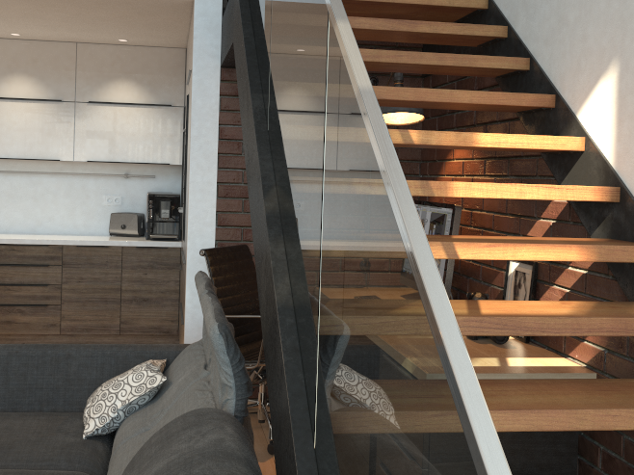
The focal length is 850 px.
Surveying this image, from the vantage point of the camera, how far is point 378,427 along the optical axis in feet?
4.27

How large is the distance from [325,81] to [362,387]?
2.28 ft

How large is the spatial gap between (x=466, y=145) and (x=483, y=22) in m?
1.32

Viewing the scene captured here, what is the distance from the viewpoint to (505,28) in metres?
3.77

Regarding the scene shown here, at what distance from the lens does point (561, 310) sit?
2400 mm

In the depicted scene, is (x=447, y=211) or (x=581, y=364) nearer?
(x=581, y=364)

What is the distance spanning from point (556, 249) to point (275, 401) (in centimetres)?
97

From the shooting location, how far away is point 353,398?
147 centimetres

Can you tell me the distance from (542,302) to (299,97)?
989mm

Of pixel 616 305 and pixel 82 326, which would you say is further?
pixel 82 326

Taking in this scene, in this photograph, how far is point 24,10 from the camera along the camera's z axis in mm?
5366

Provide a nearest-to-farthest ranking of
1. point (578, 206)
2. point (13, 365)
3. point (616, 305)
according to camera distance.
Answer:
point (616, 305)
point (578, 206)
point (13, 365)

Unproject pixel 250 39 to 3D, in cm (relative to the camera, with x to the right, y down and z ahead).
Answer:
(-26, -78, 332)

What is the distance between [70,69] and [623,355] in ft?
16.9

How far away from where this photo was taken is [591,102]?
3042 millimetres

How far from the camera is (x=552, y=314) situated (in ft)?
7.63

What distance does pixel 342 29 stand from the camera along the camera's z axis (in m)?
1.62

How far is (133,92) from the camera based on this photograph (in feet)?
22.2

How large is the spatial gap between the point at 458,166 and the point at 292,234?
238 centimetres

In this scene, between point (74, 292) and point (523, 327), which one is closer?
point (523, 327)

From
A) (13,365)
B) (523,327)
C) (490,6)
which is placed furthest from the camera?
(490,6)

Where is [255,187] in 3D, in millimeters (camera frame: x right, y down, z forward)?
(-196, -161, 2722)

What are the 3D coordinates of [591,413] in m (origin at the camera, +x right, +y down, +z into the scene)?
(0.64, 0.41, 2.04)
